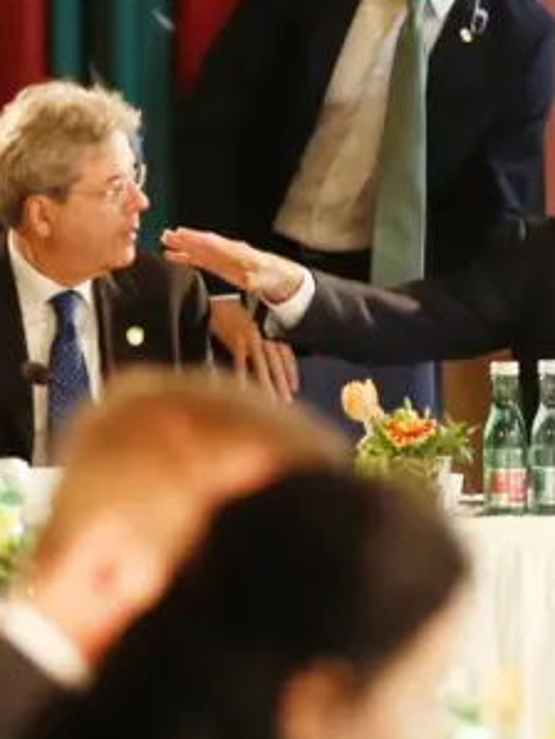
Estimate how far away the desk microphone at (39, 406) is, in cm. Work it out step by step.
Edges: (35, 360), (35, 465)
Actual size across the line of sight ≈ 15.9 cm
Apparent size = 465 - 360 = 105 px
Focal length ≈ 5620 px
Depth = focal length · actual size / apparent size = 5620 · 15.9 / 105 = 851.0 cm
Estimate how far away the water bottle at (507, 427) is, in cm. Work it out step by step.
Edges: (505, 360), (504, 513)
Actual size across the line of sight ≈ 21.8 cm
Apparent size = √((505 - 504)² + (513 - 360)²) = 153 px
Depth = focal length · actual size / apparent size = 5620 · 21.8 / 153 = 800.8 cm
